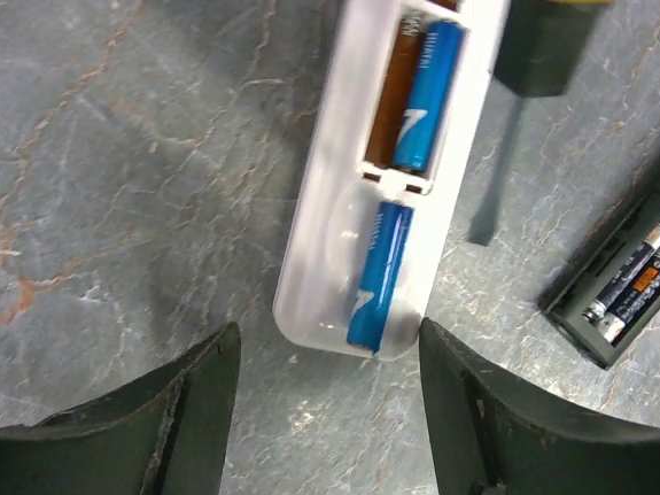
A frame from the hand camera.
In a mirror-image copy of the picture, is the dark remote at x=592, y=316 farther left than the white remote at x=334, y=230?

yes

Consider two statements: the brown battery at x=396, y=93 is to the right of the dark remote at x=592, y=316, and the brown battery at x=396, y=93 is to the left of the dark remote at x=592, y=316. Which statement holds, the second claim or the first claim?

the second claim

